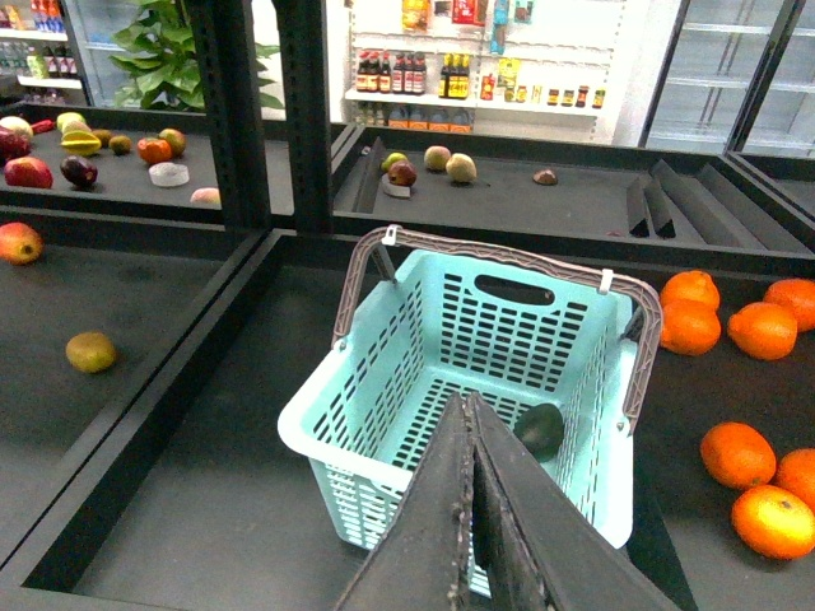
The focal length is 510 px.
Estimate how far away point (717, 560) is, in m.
0.535
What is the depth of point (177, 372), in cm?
66.1
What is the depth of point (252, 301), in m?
0.882
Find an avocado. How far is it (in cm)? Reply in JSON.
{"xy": [541, 429], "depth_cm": 61.4}
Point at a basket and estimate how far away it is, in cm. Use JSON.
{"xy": [510, 320], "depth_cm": 69.7}
